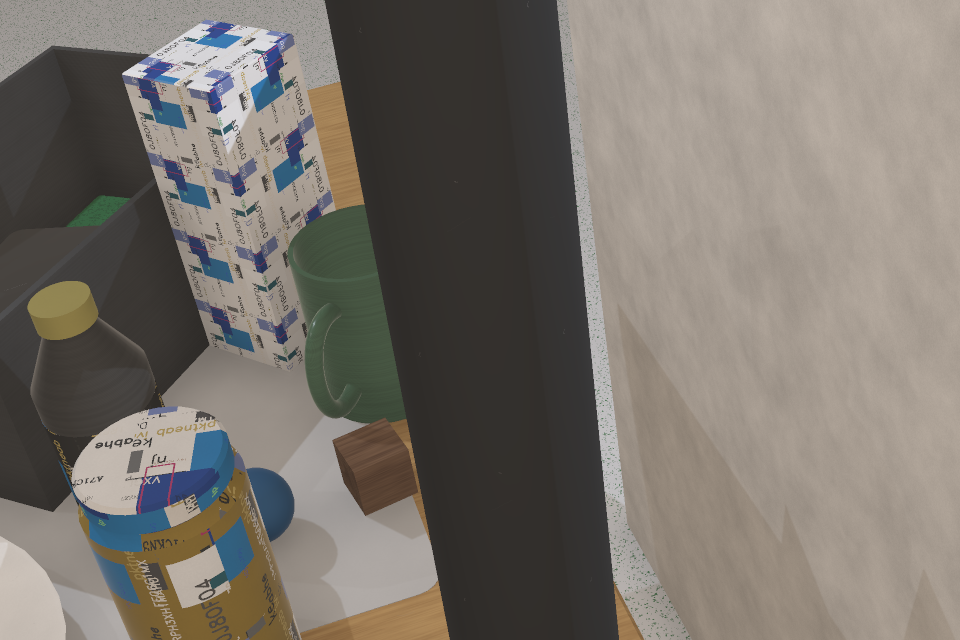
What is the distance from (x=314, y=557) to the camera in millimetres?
727

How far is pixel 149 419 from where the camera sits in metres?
0.611

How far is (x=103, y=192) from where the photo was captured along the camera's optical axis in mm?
1066

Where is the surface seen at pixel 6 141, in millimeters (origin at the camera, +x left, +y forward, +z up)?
(326, 974, 123)

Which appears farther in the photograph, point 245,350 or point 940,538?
point 245,350

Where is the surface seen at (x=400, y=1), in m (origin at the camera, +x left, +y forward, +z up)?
(0.013, 0.238, 0.053)

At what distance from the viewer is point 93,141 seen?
1.041 meters

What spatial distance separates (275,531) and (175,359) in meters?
0.182

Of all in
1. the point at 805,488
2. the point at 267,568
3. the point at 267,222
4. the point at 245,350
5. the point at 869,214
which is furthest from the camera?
the point at 805,488

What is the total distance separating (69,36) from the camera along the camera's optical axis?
2.904m

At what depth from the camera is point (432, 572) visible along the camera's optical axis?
70.6 cm

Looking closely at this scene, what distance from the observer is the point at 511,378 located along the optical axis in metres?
0.283

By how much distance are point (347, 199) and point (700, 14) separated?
0.922ft

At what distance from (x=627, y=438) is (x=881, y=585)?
0.573 m

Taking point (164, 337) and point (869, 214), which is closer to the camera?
point (869, 214)

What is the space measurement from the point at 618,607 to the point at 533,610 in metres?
0.363

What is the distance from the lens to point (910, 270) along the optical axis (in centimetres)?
72.1
